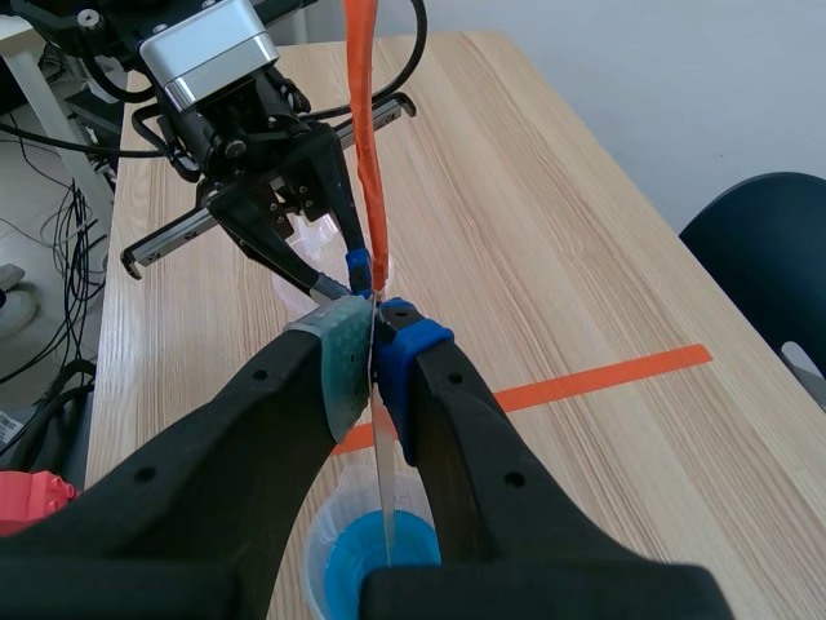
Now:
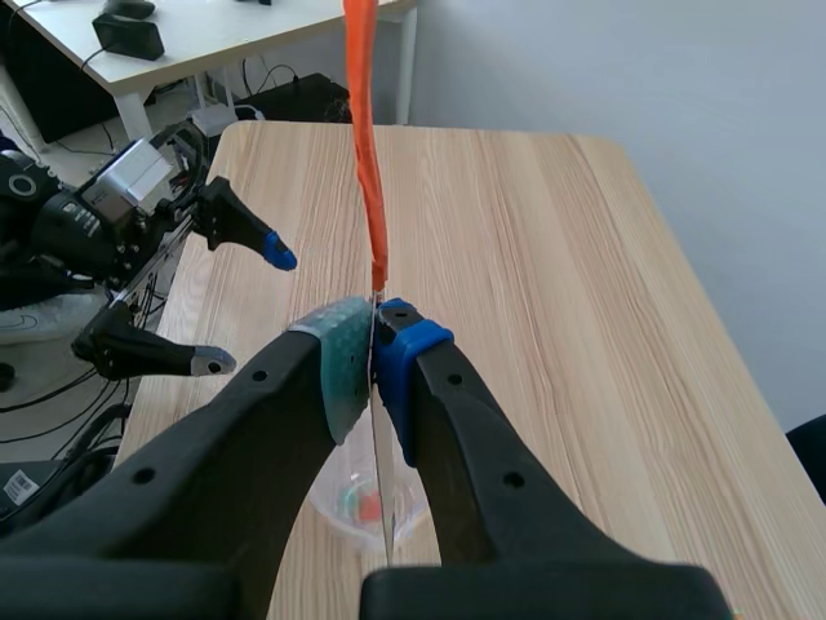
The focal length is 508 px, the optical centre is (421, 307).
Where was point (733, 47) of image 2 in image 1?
out of view
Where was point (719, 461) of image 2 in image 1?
[623, 254]
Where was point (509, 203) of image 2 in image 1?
[415, 95]
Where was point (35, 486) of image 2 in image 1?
[19, 424]
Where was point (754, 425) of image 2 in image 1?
[647, 225]
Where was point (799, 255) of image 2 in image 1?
[678, 116]
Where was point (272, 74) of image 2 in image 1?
hidden
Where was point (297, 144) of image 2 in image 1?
hidden
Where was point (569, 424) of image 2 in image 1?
[496, 249]
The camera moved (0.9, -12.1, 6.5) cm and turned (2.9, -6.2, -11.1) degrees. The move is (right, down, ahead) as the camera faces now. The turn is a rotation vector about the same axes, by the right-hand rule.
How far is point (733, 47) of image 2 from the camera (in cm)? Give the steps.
Match in image 1: out of view, so can't triangulate
Depth by eye ≈ 80.3 cm
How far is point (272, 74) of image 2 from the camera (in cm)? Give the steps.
Match in image 1: hidden, so can't triangulate
Depth by eye ≈ 143.3 cm
